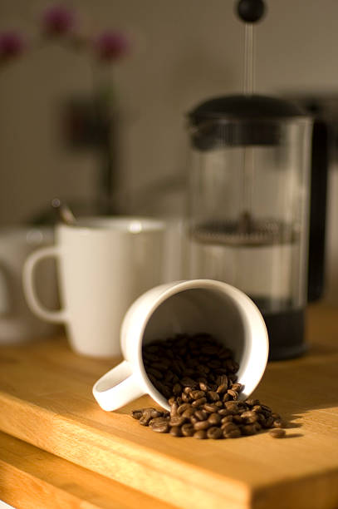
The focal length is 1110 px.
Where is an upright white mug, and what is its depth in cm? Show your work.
Position in the image: (100, 277)
Endpoints: (66, 330), (138, 217)
Size in pixels = sqrt((138 - 66)^2 + (330 - 217)^2) = 134 px
True size: about 10.6 cm
Distance from the camera = focal length * true size / size in pixels = 1110 * 10.6 / 134 = 87.8 cm
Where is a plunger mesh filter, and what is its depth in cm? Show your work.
Position in the image: (245, 232)
Endpoints: (191, 232), (296, 232)
Size in pixels = 296 - 191 = 105 px
True size: about 8.5 cm
Distance from the camera = focal length * true size / size in pixels = 1110 * 8.5 / 105 = 89.9 cm
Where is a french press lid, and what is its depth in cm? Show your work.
Position in the image: (241, 121)
Endpoints: (190, 127), (306, 113)
Size in pixels = sqrt((306 - 190)^2 + (127 - 113)^2) = 117 px
True size: about 9.0 cm
Distance from the camera = focal length * true size / size in pixels = 1110 * 9.0 / 117 = 85.4 cm
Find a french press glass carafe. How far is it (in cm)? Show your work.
Position in the image: (253, 207)
Endpoints: (238, 95), (276, 357)
Size in pixels = sqrt((276 - 238)^2 + (357 - 95)^2) = 265 px
True size: about 22.0 cm
Distance from the camera = focal length * true size / size in pixels = 1110 * 22.0 / 265 = 92.2 cm
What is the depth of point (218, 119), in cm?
85.2
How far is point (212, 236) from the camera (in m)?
0.903
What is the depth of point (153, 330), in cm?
81.1
